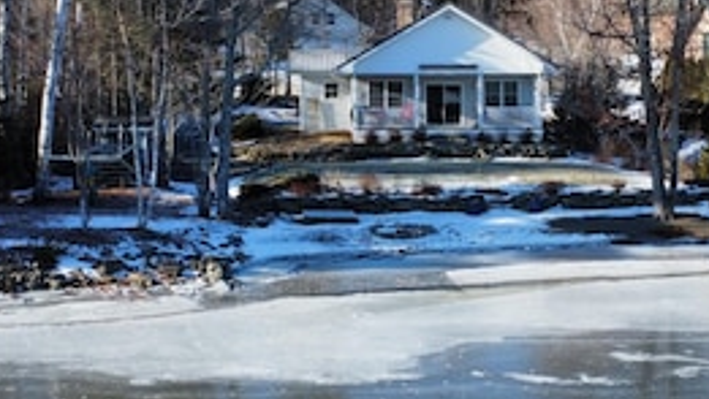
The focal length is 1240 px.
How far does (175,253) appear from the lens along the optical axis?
61.7ft

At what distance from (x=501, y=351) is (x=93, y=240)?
30.0ft

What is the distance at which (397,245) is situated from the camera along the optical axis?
804 inches

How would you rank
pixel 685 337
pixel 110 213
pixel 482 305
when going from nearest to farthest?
1. pixel 685 337
2. pixel 482 305
3. pixel 110 213

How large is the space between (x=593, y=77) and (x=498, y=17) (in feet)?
99.1

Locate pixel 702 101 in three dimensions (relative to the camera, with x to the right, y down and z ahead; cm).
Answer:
(1254, -353, 4378)

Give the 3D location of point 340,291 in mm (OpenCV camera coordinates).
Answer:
(-158, 1173, 15928)

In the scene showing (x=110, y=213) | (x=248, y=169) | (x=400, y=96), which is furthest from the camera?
(x=400, y=96)

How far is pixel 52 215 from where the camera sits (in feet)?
73.5

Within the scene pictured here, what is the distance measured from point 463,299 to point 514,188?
13.8 m

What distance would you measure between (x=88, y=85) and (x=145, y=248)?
1421 centimetres

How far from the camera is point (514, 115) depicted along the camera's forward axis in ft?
145

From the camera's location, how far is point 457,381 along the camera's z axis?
1058 cm

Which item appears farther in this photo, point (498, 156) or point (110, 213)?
point (498, 156)

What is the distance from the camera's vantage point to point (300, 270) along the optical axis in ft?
59.3

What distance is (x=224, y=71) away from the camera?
74.6 ft

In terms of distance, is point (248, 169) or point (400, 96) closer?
point (248, 169)

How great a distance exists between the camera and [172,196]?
25.8m

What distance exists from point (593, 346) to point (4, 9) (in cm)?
2016

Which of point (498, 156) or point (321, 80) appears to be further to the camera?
point (321, 80)

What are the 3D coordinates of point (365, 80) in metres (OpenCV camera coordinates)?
(0.42, -4.34, 45.15)

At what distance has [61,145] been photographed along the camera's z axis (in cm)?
3188

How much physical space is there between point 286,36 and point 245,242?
8489 millimetres
